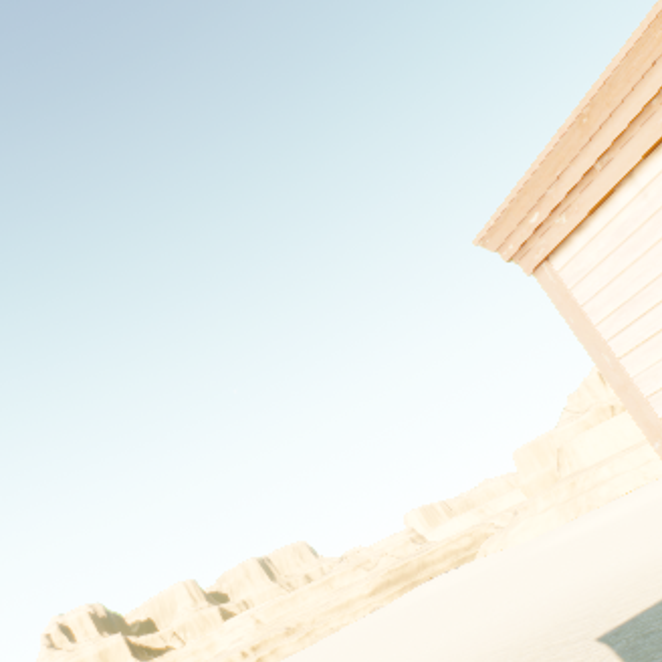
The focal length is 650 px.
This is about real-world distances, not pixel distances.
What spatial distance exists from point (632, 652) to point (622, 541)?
97.4ft

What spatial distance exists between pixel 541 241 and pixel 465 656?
30.2 metres

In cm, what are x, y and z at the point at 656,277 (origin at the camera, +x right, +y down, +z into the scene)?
(211, -32, 462)

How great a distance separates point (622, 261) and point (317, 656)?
239 ft

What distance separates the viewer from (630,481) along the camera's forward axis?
81.0 metres

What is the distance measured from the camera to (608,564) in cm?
3916

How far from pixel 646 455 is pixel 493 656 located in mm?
64857

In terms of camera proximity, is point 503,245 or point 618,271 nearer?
point 618,271

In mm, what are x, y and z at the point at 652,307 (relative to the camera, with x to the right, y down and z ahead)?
(2124, -123, 4691)

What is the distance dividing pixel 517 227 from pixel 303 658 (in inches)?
3149

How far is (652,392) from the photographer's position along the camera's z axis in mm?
4851

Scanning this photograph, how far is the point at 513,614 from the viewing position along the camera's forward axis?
36.4m

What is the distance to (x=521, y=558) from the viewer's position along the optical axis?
7102cm

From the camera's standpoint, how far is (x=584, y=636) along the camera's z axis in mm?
24028

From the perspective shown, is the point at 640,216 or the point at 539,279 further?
the point at 539,279

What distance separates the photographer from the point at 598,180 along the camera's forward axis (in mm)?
4728

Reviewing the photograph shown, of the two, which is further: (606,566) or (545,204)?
(606,566)

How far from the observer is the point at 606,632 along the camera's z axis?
76.1 feet

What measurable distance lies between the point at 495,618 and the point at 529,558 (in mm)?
32353

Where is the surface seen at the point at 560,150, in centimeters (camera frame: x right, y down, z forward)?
(152, -121, 479)

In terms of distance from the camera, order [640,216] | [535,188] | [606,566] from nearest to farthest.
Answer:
[640,216], [535,188], [606,566]

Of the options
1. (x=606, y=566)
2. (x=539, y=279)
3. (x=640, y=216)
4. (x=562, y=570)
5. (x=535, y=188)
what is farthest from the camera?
(x=562, y=570)

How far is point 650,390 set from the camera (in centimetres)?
486
